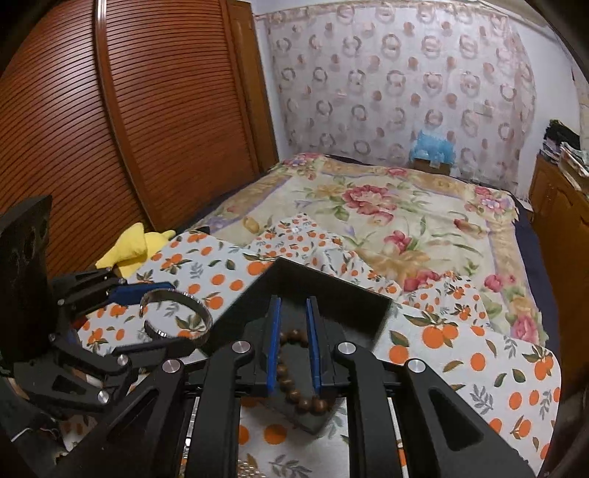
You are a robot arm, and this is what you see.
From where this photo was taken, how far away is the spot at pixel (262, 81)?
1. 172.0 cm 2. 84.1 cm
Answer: 1
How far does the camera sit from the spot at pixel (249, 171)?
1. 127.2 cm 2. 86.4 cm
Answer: 1
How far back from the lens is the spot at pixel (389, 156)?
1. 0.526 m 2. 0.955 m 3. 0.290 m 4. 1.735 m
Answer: 4
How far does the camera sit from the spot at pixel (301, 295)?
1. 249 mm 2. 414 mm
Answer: 1
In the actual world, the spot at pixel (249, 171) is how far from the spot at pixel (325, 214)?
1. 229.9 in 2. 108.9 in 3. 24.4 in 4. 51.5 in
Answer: 3
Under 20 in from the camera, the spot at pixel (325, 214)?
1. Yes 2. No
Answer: 2
